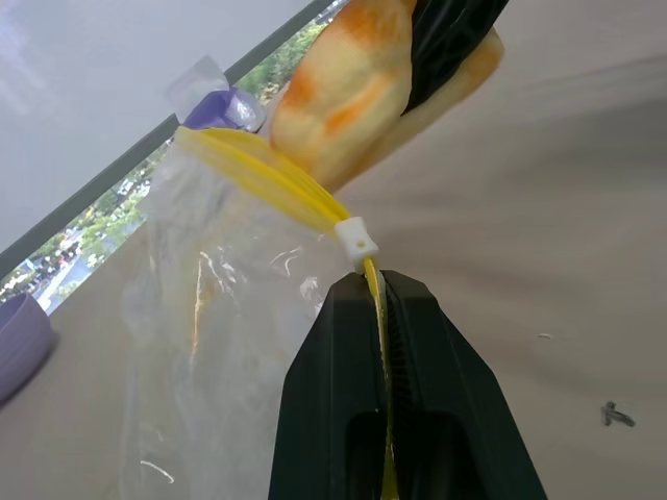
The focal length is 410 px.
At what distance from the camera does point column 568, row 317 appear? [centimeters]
14.2 centimeters
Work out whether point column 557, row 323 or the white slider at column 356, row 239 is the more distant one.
point column 557, row 323
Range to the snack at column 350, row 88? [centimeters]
11.9 centimeters
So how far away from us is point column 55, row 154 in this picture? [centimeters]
62.5 centimeters
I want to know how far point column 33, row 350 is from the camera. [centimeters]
35.9 centimeters
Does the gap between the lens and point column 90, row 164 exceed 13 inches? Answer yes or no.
yes
